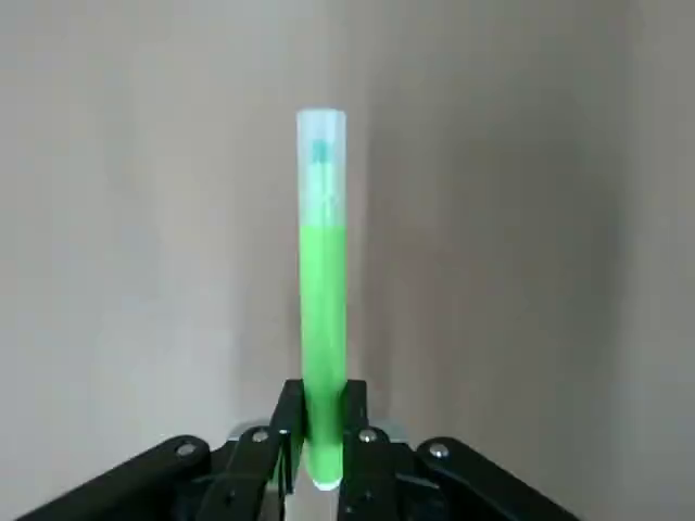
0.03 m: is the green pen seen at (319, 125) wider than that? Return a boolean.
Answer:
False
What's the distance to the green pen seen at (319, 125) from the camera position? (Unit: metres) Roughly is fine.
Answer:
0.13
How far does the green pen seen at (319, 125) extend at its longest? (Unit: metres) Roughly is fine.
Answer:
0.13
